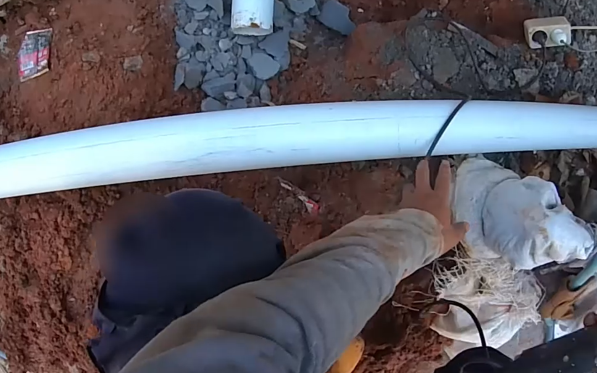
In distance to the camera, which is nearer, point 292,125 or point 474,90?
point 292,125

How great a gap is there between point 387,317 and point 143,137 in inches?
21.67

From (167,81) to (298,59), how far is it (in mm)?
300

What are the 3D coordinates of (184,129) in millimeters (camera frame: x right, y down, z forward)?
(-153, -76, 492)

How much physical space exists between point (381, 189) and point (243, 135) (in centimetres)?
32.5

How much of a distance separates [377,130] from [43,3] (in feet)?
2.38

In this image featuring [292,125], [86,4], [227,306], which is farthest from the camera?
[86,4]

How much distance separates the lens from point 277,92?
838 millimetres

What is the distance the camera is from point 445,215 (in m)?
0.43

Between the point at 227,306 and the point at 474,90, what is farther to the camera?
the point at 474,90

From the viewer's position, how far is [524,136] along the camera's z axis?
557mm

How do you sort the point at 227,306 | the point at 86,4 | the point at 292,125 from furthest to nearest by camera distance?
the point at 86,4 → the point at 292,125 → the point at 227,306

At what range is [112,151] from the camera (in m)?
0.49

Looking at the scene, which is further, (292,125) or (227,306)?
(292,125)

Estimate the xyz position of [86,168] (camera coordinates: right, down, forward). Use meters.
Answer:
(-0.308, -0.028, 0.488)

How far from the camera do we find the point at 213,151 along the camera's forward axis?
498 mm

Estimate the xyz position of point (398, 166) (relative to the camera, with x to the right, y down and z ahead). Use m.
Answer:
(0.191, -0.038, 0.708)

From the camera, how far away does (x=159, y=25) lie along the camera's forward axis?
28.77 inches

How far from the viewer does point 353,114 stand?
0.51m

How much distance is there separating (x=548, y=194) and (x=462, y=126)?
171 mm

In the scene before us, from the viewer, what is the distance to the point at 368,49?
2.384 feet

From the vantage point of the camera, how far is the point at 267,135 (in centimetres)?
49.7

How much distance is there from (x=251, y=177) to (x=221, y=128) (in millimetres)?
259
